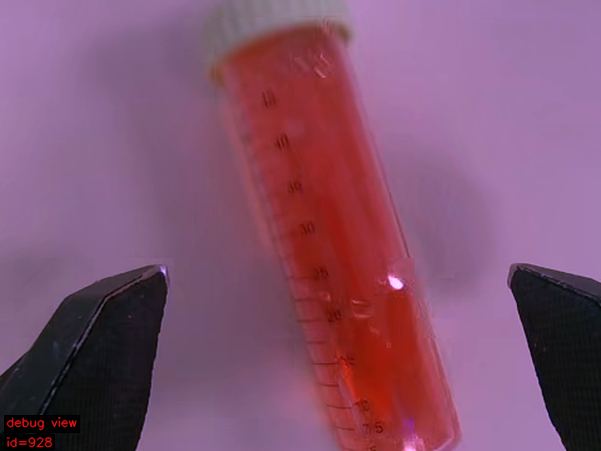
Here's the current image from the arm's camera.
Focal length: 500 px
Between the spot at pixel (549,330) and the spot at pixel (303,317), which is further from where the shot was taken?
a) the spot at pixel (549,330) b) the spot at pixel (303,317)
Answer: b) the spot at pixel (303,317)
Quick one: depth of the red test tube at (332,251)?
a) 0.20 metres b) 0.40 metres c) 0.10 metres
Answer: c) 0.10 metres
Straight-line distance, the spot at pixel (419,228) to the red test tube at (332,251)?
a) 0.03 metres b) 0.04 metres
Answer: a) 0.03 metres
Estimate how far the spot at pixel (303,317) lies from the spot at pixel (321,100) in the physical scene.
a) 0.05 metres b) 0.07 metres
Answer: a) 0.05 metres
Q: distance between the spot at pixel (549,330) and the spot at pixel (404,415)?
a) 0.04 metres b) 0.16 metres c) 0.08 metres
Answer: a) 0.04 metres
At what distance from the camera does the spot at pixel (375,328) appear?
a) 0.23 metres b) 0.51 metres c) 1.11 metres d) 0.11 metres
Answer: d) 0.11 metres
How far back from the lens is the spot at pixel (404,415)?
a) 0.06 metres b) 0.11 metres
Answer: b) 0.11 metres
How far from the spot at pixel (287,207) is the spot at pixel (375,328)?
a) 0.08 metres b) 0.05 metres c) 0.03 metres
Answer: c) 0.03 metres
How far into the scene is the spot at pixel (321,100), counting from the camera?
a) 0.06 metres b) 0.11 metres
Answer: b) 0.11 metres
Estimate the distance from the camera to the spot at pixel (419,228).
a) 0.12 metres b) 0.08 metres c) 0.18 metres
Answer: a) 0.12 metres
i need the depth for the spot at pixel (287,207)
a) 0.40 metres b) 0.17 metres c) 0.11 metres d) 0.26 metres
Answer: c) 0.11 metres
